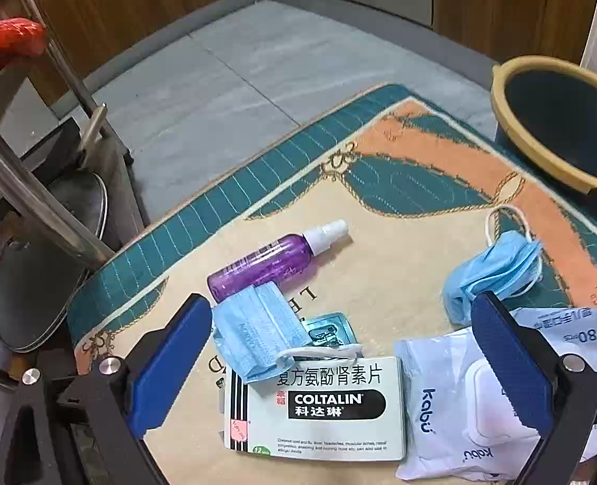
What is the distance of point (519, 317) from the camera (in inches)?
7.86

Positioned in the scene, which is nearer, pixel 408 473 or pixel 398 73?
pixel 408 473

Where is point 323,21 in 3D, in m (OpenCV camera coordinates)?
(0.072, -0.829, 1.020)

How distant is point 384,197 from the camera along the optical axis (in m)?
0.296

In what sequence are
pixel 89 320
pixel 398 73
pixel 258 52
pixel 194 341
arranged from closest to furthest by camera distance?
1. pixel 194 341
2. pixel 89 320
3. pixel 398 73
4. pixel 258 52

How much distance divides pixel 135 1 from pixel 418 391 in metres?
1.626

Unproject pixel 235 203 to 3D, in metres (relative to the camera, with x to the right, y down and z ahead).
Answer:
(-0.065, -0.039, 0.331)

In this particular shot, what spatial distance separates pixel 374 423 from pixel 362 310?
9.7cm

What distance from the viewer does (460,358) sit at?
190 millimetres

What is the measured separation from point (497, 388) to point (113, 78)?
5.581 ft

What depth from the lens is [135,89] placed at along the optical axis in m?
1.077

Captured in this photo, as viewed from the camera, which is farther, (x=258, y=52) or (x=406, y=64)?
(x=258, y=52)

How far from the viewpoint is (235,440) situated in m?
0.202

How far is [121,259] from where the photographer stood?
319 mm

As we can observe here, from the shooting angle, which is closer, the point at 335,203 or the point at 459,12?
the point at 335,203

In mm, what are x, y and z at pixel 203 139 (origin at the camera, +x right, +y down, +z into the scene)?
(-251, -258, 782)

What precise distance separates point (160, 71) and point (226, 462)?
1336 millimetres

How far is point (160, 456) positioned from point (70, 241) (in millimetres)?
227

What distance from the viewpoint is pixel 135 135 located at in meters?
0.889

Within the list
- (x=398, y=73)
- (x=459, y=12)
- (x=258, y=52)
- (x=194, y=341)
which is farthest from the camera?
(x=258, y=52)

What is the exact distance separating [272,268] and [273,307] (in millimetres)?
37

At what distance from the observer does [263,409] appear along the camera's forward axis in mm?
205

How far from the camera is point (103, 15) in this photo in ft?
3.174
